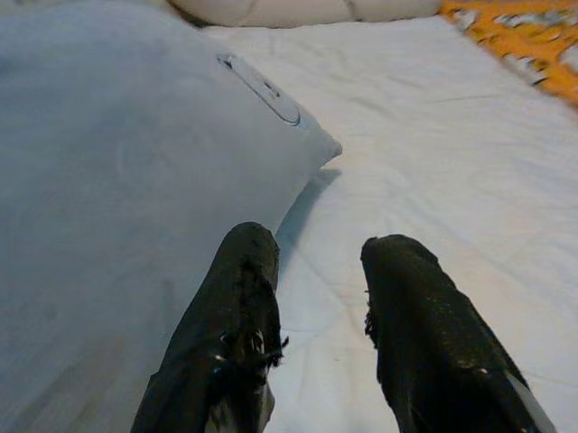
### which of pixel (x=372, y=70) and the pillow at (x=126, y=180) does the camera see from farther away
Probably pixel (x=372, y=70).

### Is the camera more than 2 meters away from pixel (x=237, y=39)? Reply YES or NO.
NO

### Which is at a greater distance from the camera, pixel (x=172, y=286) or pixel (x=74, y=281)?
Looks like pixel (x=172, y=286).

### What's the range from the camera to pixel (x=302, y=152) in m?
Depth: 0.357 meters.

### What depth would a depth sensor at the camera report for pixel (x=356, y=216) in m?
About 0.355 meters.

